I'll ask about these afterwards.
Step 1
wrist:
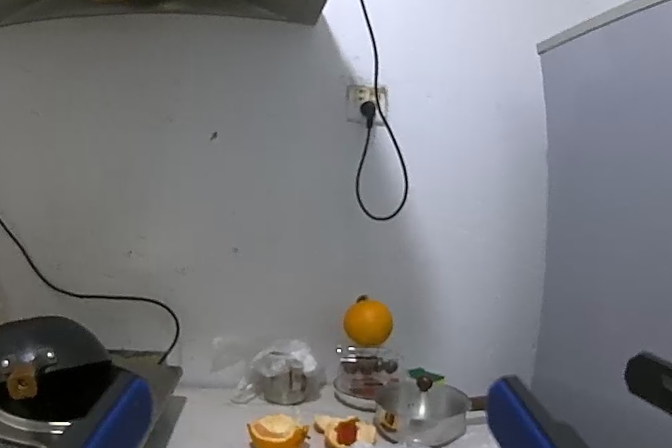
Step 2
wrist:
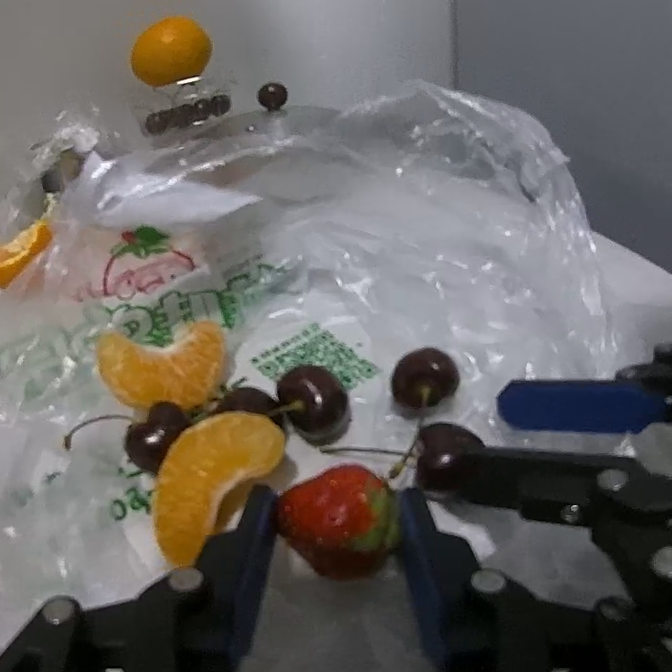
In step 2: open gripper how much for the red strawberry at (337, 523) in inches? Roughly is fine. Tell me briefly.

1 inch or so.

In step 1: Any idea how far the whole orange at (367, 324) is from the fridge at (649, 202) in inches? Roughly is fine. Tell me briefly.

My estimate is 22 inches.

